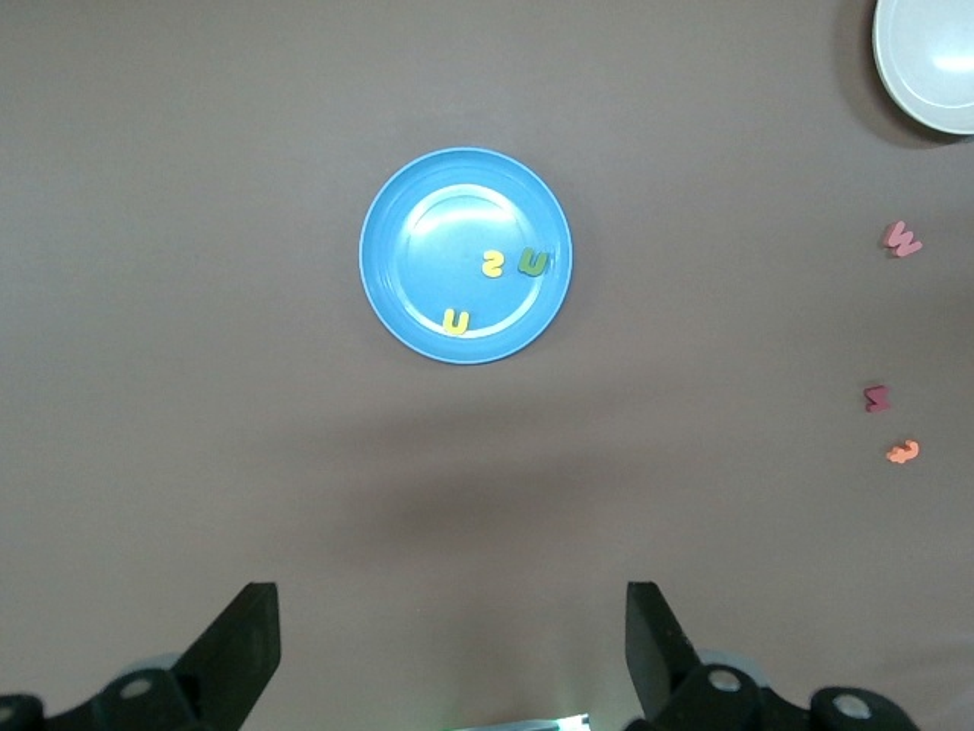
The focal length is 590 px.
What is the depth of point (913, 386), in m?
0.61
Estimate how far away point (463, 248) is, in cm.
56.4
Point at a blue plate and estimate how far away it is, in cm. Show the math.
Position in the image: (464, 250)
Edge pixels: (465, 148), (465, 363)
Size in pixels = 363 - 148 = 215 px
Real size ≈ 19.7 cm
Distance from the camera = focal length * real size / size in pixels = 590 * 19.7 / 215 = 54.1 cm
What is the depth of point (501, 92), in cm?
54.4
